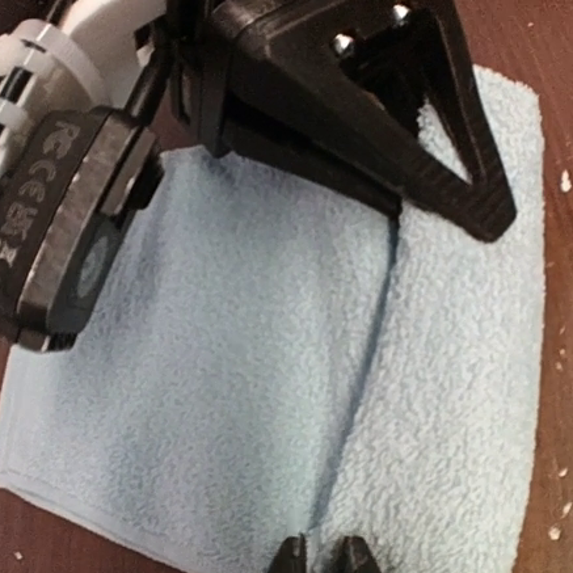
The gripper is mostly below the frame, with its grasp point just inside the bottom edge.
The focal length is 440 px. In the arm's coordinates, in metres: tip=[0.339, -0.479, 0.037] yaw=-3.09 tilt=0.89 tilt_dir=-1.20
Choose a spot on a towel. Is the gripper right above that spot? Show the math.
Towel: pixel (295, 363)
Where the gripper would land: (326, 556)
Error right in the picture ≈ -0.012 m
Error up in the picture ≈ 0.053 m
Picture right, in the arm's axes = (cos(yaw), sin(yaw)) = (cos(-3.09), sin(-3.09)) = (-0.999, -0.052)
Picture up, in the arm's axes = (-sin(yaw), cos(yaw)) = (0.052, -0.999)
Move = error right × picture right + error up × picture up = -0.012 × (-0.999, -0.052) + 0.053 × (0.052, -0.999) = (0.015, -0.052) m
Goal = tip + move = (0.339, -0.479) + (0.015, -0.052) = (0.354, -0.531) m
Length of the move = √(0.015² + (-0.052)²) = 0.054 m
Lined up (within 0.02 m)? 0.054 ≥ 0.02, so no
